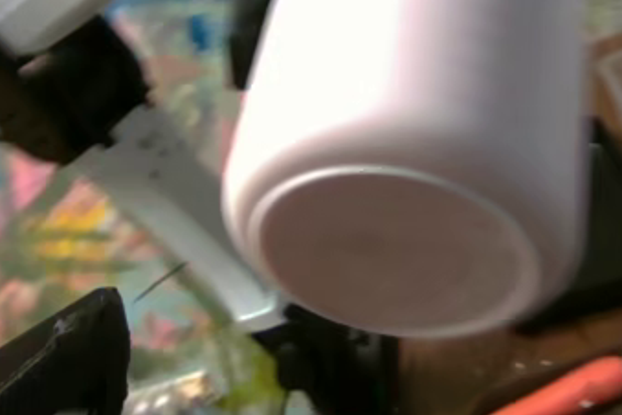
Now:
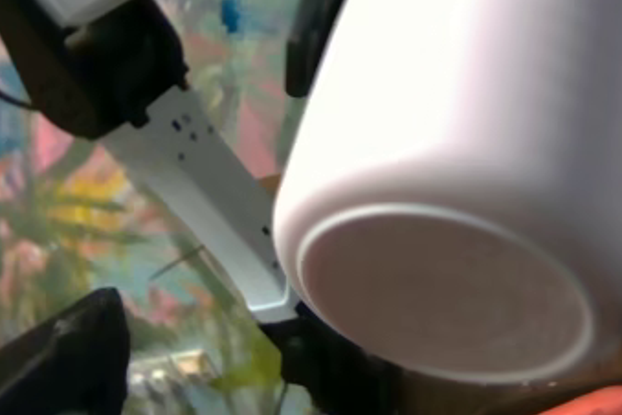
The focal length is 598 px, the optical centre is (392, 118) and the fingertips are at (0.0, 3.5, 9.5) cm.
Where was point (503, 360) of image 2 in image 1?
[457, 312]
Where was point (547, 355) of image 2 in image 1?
[494, 299]
